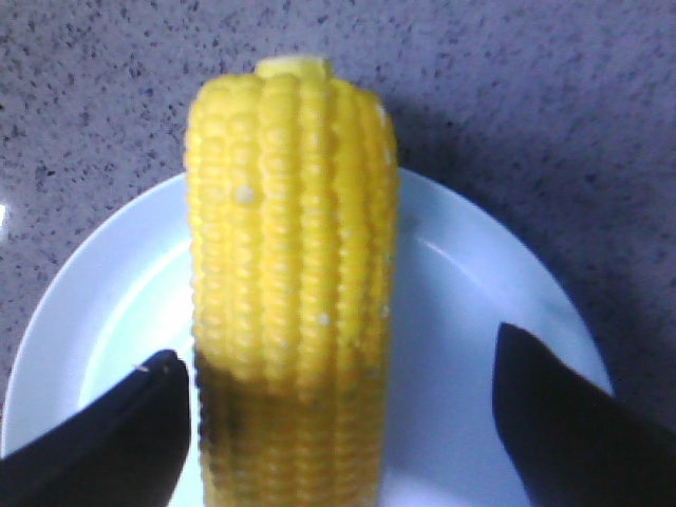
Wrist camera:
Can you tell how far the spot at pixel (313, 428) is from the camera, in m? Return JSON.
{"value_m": 0.114}
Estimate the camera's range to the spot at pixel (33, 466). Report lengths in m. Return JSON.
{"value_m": 0.072}
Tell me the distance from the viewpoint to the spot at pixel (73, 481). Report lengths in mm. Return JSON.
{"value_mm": 70}
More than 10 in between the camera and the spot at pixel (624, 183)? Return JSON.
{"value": false}
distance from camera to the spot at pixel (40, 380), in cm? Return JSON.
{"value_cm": 16.9}
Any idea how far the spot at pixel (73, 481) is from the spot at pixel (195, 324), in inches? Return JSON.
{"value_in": 2.0}
